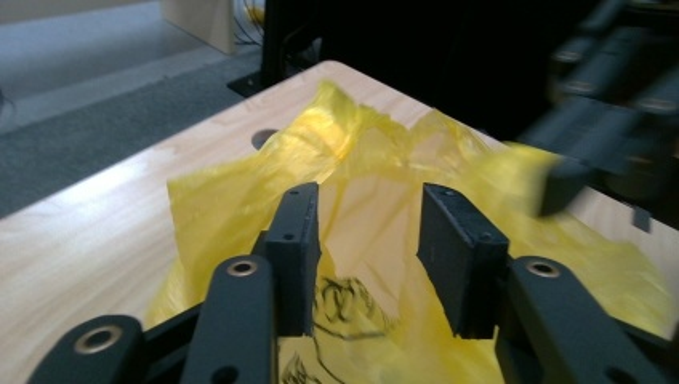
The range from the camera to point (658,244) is 430mm.
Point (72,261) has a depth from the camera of 279mm.
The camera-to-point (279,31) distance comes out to 1467mm.
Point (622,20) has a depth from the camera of 151mm.
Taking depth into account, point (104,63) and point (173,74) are 304mm apart.
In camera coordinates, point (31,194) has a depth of 1054mm.
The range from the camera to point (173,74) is 1636mm.
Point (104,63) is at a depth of 1587mm.
